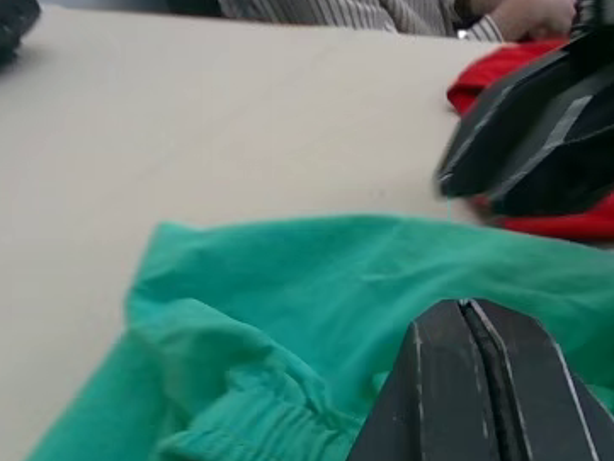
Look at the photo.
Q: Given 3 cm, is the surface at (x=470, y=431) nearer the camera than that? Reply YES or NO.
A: NO.
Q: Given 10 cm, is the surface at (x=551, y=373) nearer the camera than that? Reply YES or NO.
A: YES.
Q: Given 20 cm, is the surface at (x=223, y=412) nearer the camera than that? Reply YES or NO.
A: YES.
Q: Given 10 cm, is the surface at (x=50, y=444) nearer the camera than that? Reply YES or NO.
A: NO.
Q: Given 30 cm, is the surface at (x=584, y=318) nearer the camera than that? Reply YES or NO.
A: YES.
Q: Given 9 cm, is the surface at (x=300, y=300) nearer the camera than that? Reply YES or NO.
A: NO.
